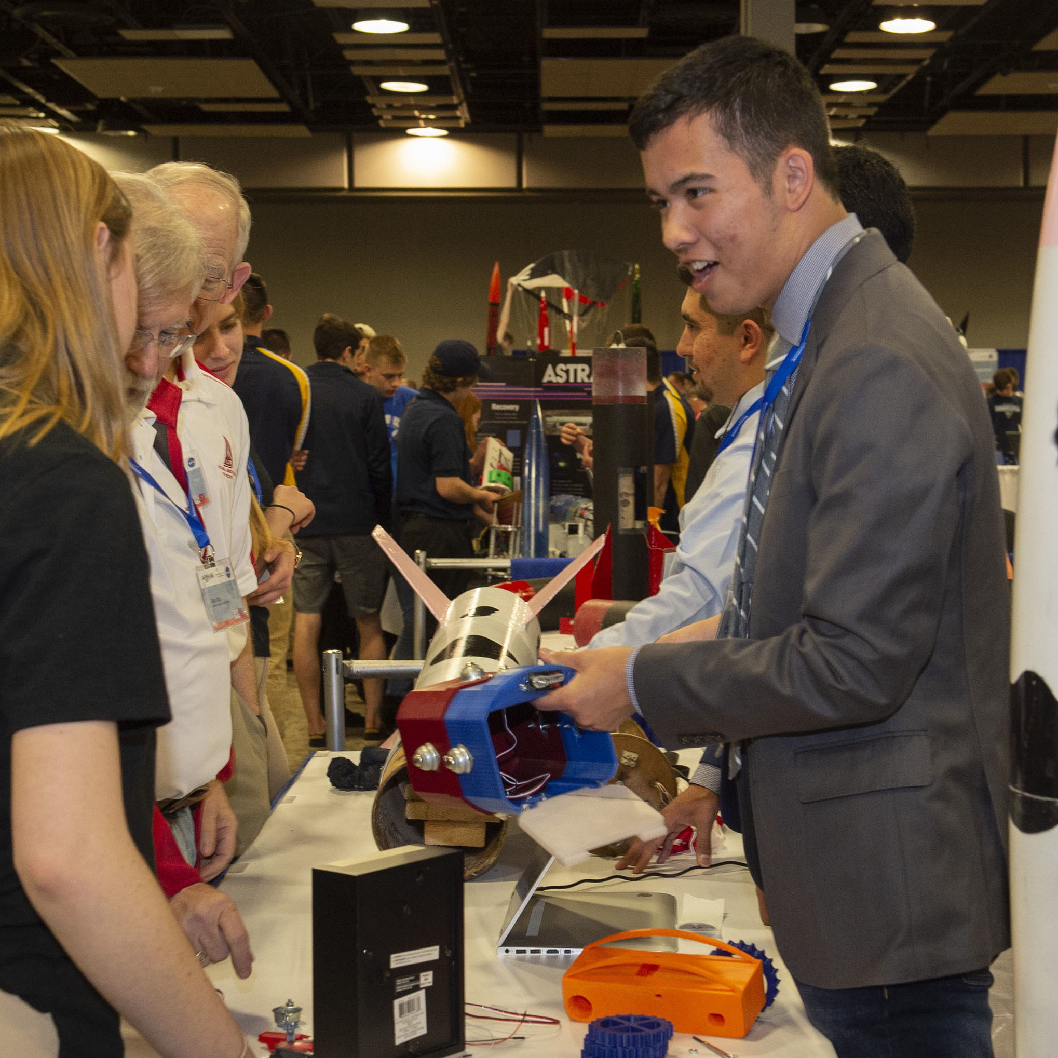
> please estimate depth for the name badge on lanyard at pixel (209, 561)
9.3 feet.
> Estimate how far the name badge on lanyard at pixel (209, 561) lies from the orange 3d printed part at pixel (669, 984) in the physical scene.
3.3 feet.
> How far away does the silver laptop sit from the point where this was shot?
8.9 feet.
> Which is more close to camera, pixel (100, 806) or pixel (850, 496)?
Pixel (100, 806).
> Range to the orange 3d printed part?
7.7 feet.
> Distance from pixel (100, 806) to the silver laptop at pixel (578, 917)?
3.6 feet.
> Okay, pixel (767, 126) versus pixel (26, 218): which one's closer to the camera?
Pixel (26, 218).
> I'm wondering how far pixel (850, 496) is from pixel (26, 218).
3.1 feet.
